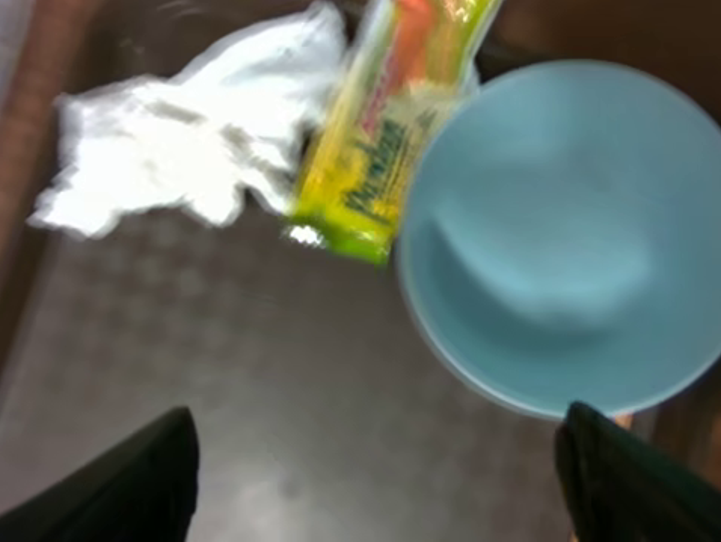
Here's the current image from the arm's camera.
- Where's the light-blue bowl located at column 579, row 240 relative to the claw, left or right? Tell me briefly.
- The light-blue bowl is positioned to the gripper's right.
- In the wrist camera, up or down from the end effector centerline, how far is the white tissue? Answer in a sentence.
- Viewed through the wrist-mounted camera, the white tissue is displaced vertically from the gripper's boresight by 36 millimetres up.
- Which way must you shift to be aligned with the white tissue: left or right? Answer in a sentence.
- The lateral correction needed for the white tissue is to the left.
